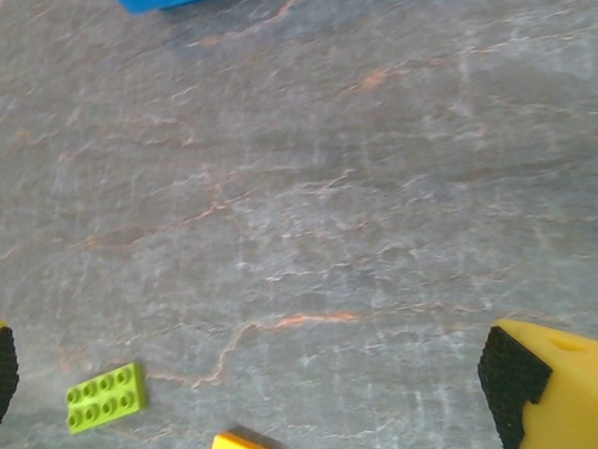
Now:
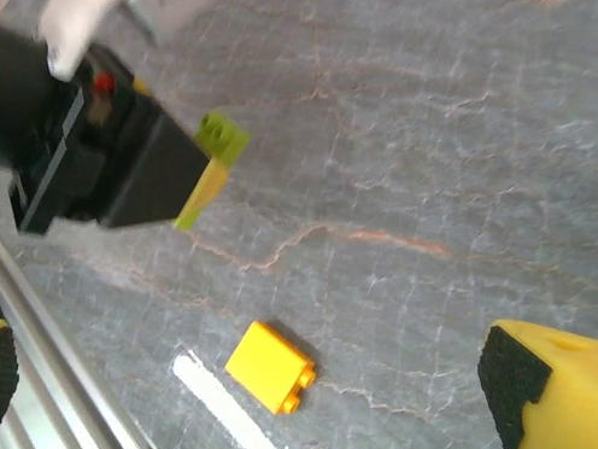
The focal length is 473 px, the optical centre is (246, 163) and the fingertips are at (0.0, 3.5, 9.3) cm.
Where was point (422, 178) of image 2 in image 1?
[318, 257]
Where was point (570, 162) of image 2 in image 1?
[421, 211]
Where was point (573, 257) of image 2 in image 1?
[447, 290]
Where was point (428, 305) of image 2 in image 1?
[354, 368]
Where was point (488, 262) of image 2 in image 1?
[388, 314]
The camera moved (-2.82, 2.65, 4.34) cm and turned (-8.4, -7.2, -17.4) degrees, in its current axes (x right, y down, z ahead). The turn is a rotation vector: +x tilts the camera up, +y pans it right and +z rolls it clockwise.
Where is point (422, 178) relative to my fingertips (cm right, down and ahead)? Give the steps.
Same point in image 1: (318, 257)
Lens distortion: small
Without the rotation = (318, 257) rotated by (8.4, 7.2, 17.4) degrees = (356, 215)
Parallax in x = 356 - 422 = -66 px
Pixels from centre = 356 - 246 = 110 px
Depth = (focal length * move right - pixels from centre * move ahead) / parallax = (473 * (-2.82) - 110 * 4.34) / (-66) = (-1333.86 - 477.4) / (-66) = -1811.26 / (-66) = 27.4 cm
Right of the camera = (x - centre x) * depth / focal length = (422 - 246) * 27.4 / 473 = 10.2 cm
Down from the camera = (y - centre y) * depth / focal length = (178 - 163) * 27.4 / 473 = 0.9 cm
From the fingertips = (right, down, depth) - fingertips = (10.2, 0.9, 27.4) - (0.0, 3.5, 9.3) = (10.2, -2.6, 18.1) cm
Between the fingers? no
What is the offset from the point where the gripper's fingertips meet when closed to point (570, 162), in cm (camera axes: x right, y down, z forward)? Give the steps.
Same point in image 1: (421, 211)
Lens distortion: small
Without the rotation = (421, 211) rotated by (8.4, 7.2, 17.4) degrees = (475, 205)
Parallax in x = 475 - 570 = -95 px
Pixels from centre = 475 - 246 = 229 px
Depth = (focal length * move right - pixels from centre * move ahead) / parallax = (473 * (-2.82) - 229 * 4.34) / (-95) = (-1333.86 - 993.86) / (-95) = -2327.72 / (-95) = 24.5 cm
Right of the camera ~ 17.1 cm
Down from the camera ~ -0.1 cm
From the fingertips = (right, down, depth) - fingertips = (17.1, -0.1, 24.5) - (0.0, 3.5, 9.3) = (17.1, -3.6, 15.2) cm
Between the fingers? no
